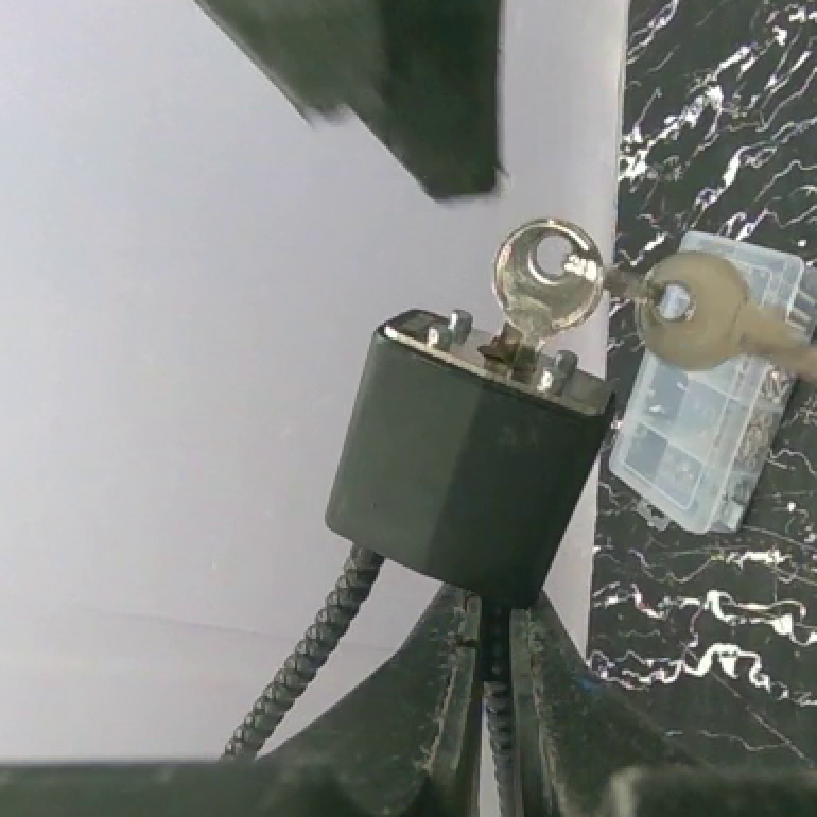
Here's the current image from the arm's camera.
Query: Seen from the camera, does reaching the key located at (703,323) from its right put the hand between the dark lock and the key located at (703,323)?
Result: no
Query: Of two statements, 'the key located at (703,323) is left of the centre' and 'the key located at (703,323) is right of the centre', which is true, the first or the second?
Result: the second
